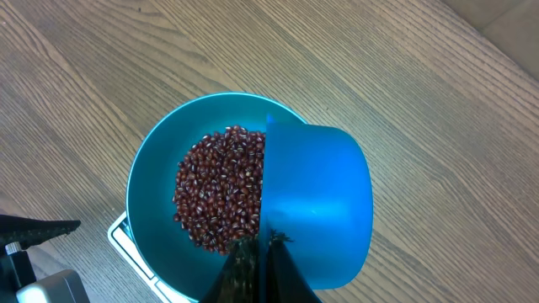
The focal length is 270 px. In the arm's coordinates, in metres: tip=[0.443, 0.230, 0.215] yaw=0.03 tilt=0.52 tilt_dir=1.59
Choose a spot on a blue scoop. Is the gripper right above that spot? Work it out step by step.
Blue scoop: at (317, 189)
Going straight down, the gripper lands at: (266, 198)
Error right in the image ≈ 0.016 m
Error up in the image ≈ 0.022 m
Image right, in the arm's axes = (cos(yaw), sin(yaw)) = (cos(0.03), sin(0.03)) = (1.000, 0.030)
Image up, in the arm's axes = (-sin(yaw), cos(yaw)) = (-0.030, 1.000)
Move = error right * image right + error up * image up = 0.016 * (1.000, 0.030) + 0.022 * (-0.030, 1.000) = (0.015, 0.022) m
Target = tip + move = (0.443, 0.230) + (0.015, 0.022) = (0.458, 0.252) m
Length of the move = sqrt(0.015^2 + 0.022^2) = 0.027 m
Lined up (within 0.02 m)? 0.027 >= 0.02, so no
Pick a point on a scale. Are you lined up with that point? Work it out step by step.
Scale: at (119, 232)
Going straight down, the gripper lands at: (266, 198)
Error right in the image ≈ -0.162 m
Error up in the image ≈ -0.038 m
Image right, in the arm's axes = (cos(yaw), sin(yaw)) = (cos(0.03), sin(0.03)) = (1.000, 0.030)
Image up, in the arm's axes = (-sin(yaw), cos(yaw)) = (-0.030, 1.000)
Move = error right * image right + error up * image up = -0.162 * (1.000, 0.030) + (-0.038) * (-0.030, 1.000) = (-0.161, -0.043) m
Target = tip + move = (0.443, 0.230) + (-0.161, -0.043) = (0.282, 0.187) m
Length of the move = sqrt((-0.161)^2 + (-0.043)^2) = 0.167 m
Lined up (within 0.02 m)? 0.167 >= 0.02, so no
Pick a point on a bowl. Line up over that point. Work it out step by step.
Bowl: at (186, 266)
Going straight down, the gripper lands at: (266, 198)
Error right in the image ≈ -0.070 m
Error up in the image ≈ -0.054 m
Image right, in the arm's axes = (cos(yaw), sin(yaw)) = (cos(0.03), sin(0.03)) = (1.000, 0.030)
Image up, in the arm's axes = (-sin(yaw), cos(yaw)) = (-0.030, 1.000)
Move = error right * image right + error up * image up = -0.070 * (1.000, 0.030) + (-0.054) * (-0.030, 1.000) = (-0.068, -0.056) m
Target = tip + move = (0.443, 0.230) + (-0.068, -0.056) = (0.375, 0.174) m
Length of the move = sqrt((-0.068)^2 + (-0.056)^2) = 0.088 m
Already lined up (within 0.02 m)? 0.088 >= 0.02, so no
